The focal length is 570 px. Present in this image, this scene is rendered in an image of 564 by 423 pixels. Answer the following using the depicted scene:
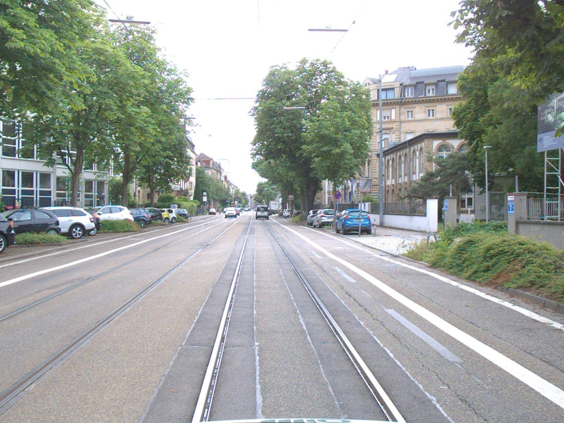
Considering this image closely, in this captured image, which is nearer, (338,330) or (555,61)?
(338,330)

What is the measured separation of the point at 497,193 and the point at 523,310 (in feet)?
146

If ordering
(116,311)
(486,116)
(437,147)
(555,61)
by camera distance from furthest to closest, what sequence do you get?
1. (437,147)
2. (486,116)
3. (555,61)
4. (116,311)

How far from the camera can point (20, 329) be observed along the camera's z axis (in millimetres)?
7105

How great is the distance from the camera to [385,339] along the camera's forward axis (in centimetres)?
672

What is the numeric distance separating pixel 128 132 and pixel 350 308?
2897 cm

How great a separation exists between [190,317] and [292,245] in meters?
15.5

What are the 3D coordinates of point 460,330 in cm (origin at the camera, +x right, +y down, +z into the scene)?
(229, 146, 734)

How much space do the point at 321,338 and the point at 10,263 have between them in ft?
39.7

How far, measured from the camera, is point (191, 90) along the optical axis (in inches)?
1831

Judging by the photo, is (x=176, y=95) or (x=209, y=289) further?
(x=176, y=95)

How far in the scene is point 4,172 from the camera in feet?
151

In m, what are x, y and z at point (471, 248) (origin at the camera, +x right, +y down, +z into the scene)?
(4.79, 0.89, 14.43)

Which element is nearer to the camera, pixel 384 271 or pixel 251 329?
pixel 251 329

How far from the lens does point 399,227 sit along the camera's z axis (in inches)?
1536

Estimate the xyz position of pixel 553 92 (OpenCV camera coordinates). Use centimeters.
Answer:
(504, -210, 1058)

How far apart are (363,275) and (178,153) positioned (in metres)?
48.1

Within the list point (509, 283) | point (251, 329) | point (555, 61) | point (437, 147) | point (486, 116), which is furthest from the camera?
point (437, 147)

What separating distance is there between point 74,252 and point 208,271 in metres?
7.73

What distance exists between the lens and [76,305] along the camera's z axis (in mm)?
8853

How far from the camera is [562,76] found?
1062 cm

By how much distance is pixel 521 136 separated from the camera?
32269mm

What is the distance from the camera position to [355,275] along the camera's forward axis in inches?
508
